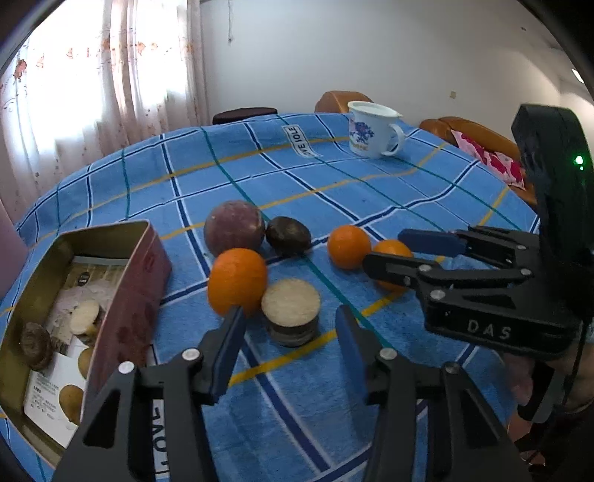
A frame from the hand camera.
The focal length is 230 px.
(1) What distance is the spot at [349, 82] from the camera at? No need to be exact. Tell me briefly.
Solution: The camera is 183 cm from the spot at [349, 82].
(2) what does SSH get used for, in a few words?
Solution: Secure remote login
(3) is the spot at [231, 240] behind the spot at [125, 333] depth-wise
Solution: yes
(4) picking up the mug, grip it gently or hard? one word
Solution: Gently
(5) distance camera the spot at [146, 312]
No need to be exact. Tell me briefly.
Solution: Depth: 13 cm.
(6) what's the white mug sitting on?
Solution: The white mug is on the blue checked tablecloth.
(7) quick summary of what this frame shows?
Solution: Gripper jaws face a table with oranges, other small round items, a mug and an open box, with another gripper held at the right.
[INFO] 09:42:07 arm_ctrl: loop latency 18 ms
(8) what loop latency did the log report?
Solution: The log reported a loop latency of 18 ms.
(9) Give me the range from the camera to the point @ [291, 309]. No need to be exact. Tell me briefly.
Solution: That's 12 cm.
